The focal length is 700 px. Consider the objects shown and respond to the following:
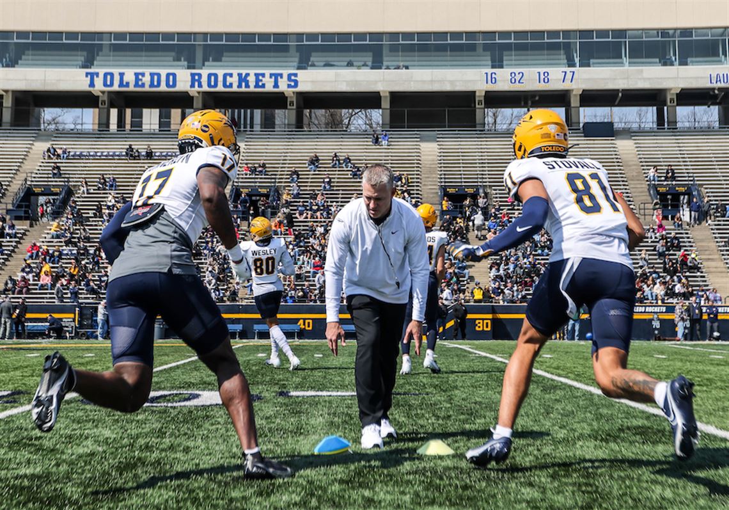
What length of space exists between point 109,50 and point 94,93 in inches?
104

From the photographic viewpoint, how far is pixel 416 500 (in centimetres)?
307

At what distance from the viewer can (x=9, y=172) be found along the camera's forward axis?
34531 mm

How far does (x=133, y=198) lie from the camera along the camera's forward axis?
12.6 feet

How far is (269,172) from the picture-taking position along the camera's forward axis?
114ft

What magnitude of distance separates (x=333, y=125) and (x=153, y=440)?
44811 mm

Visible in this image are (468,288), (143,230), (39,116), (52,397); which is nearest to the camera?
(52,397)

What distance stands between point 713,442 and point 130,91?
128 ft

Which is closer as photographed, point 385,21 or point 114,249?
point 114,249

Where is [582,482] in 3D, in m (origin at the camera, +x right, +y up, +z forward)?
(1.06, -1.11, 3.38)

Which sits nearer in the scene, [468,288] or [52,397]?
[52,397]

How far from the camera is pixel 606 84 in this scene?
124 feet

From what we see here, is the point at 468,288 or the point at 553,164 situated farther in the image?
the point at 468,288

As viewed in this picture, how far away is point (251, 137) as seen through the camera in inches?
1511

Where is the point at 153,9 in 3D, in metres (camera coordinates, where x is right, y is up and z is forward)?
(-12.05, 14.00, 39.66)

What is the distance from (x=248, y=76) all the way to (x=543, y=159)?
119 ft

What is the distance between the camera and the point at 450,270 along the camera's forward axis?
25.3 metres

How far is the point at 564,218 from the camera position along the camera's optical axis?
3803mm

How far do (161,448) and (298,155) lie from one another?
108 ft

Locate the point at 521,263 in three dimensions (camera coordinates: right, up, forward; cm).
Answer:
(595, -32, 2638)

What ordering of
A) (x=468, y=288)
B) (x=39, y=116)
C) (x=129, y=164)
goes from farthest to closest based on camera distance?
(x=39, y=116) > (x=129, y=164) > (x=468, y=288)

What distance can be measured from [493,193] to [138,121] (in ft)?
96.9

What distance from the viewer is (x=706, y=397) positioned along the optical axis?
666cm
